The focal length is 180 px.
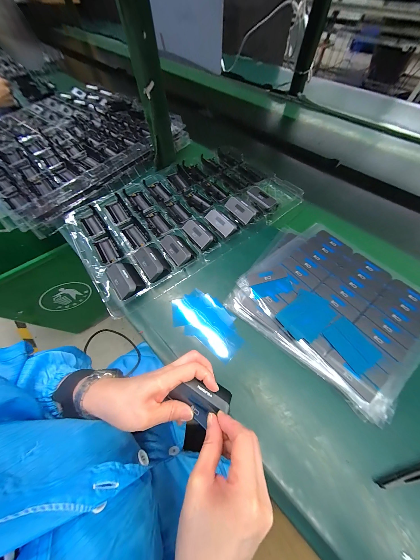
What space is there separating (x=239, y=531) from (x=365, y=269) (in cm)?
38.9

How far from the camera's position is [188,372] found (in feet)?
0.711

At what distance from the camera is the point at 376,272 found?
33.2cm

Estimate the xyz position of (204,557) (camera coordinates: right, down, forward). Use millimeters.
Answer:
(-4, 197, 128)

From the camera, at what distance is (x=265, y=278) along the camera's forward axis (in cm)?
33.0

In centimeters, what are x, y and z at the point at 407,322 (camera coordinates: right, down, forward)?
(31.3, 6.7, 28.6)

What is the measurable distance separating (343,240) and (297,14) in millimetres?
909

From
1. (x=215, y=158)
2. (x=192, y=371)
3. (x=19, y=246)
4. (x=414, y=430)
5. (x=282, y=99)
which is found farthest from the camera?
(x=282, y=99)

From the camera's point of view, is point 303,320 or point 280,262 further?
point 280,262

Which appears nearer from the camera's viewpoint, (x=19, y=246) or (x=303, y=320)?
(x=303, y=320)

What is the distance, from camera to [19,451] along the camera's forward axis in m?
0.148

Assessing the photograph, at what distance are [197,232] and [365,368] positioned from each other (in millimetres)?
359

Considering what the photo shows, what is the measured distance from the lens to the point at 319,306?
303 mm

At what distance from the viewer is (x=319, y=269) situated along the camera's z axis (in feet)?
1.102

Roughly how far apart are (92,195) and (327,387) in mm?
621

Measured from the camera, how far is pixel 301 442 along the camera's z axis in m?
0.247

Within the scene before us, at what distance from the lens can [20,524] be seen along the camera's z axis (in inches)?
4.60

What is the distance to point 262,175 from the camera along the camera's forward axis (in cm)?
48.1

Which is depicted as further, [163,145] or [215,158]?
[215,158]

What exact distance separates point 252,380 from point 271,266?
0.645 ft

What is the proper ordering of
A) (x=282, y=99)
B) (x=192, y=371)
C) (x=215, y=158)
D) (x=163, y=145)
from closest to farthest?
(x=192, y=371) < (x=163, y=145) < (x=215, y=158) < (x=282, y=99)

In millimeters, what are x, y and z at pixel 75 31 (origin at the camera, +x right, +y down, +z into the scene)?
(-1171, -2161, 1576)

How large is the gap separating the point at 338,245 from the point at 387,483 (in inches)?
13.65
